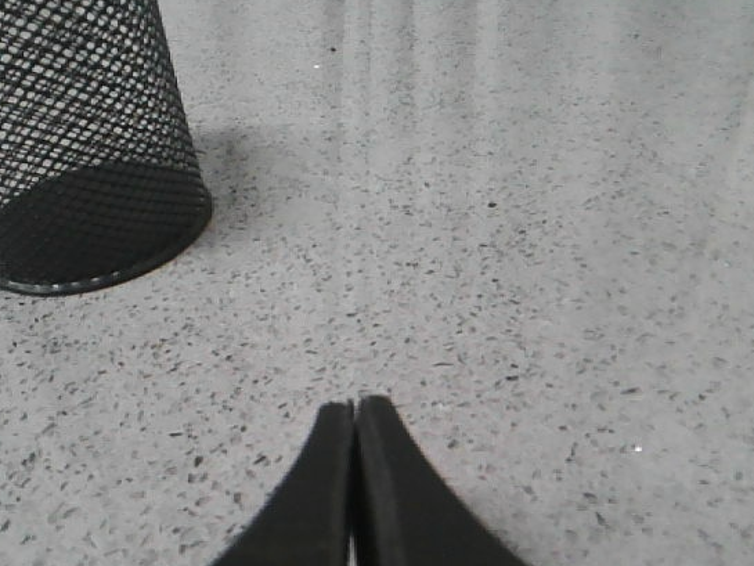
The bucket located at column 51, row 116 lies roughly 13.4 centimeters from the fingertips.
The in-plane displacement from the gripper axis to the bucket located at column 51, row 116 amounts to 8.5 centimeters to the left and 4.3 centimeters up.
